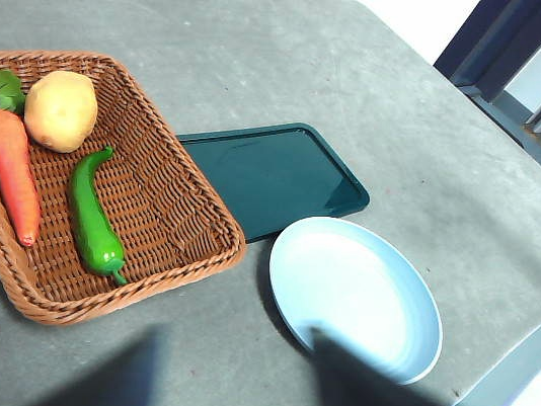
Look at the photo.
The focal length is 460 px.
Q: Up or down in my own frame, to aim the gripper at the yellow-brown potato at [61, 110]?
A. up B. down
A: A
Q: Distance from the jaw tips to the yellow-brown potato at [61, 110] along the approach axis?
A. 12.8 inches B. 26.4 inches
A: A
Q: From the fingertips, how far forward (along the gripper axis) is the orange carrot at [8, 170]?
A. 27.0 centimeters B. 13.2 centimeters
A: A
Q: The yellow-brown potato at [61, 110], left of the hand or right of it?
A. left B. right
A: A
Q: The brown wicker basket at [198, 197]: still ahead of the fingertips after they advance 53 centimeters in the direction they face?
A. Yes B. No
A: B
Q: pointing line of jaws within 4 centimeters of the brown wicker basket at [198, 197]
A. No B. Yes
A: A
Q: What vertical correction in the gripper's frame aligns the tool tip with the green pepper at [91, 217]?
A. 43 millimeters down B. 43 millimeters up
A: A
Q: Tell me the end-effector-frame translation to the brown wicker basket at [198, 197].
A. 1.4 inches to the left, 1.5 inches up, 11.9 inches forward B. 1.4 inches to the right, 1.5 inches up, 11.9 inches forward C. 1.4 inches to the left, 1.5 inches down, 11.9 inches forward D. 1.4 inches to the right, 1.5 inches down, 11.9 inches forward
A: C
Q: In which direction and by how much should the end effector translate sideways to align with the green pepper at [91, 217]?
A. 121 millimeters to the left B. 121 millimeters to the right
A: A
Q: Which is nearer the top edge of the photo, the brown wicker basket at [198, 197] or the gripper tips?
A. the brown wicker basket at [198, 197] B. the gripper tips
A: A
